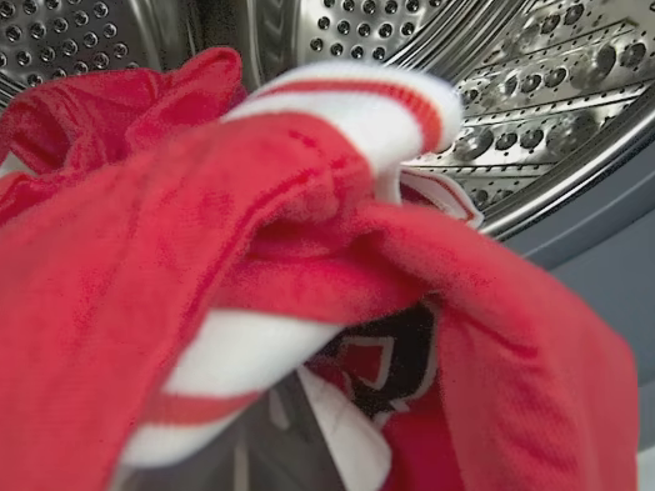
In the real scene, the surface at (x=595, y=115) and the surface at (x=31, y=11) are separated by 37 cm, point to point.
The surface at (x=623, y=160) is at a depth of 21 cm.
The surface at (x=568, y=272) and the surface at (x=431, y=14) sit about 33 cm from each other.
